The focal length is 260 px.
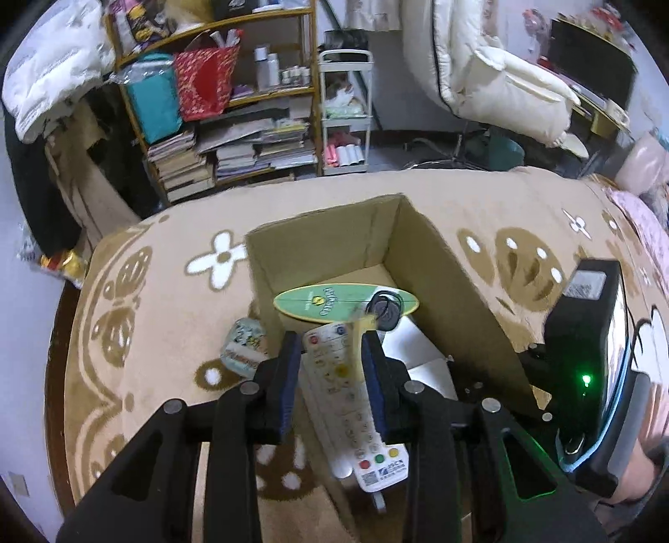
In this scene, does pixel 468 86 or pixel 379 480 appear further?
pixel 468 86

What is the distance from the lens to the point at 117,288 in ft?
1.000

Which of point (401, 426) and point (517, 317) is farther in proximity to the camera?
point (517, 317)

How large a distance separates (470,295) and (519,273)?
0.705 ft

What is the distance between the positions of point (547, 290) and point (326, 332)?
0.336 m

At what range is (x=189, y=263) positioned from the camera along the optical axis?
1.041 ft

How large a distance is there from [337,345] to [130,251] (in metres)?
0.393

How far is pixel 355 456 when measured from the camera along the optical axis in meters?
0.156

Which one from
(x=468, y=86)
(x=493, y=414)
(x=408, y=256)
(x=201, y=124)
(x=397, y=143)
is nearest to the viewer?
(x=493, y=414)

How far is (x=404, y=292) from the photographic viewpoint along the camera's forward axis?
259mm

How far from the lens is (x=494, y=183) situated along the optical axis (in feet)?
1.443

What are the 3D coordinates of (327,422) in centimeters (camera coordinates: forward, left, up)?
(17.2, 0.2, -11.4)

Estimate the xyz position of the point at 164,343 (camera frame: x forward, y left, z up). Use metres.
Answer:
(0.251, 0.197, -0.084)

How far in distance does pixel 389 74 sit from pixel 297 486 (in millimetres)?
1461

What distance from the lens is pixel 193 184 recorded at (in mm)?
900

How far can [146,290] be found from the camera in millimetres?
295

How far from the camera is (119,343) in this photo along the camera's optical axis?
25.3cm

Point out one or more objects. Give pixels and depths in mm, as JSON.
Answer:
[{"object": "box", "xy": [439, 258], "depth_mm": 198}, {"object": "remote", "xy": [349, 393], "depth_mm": 186}]
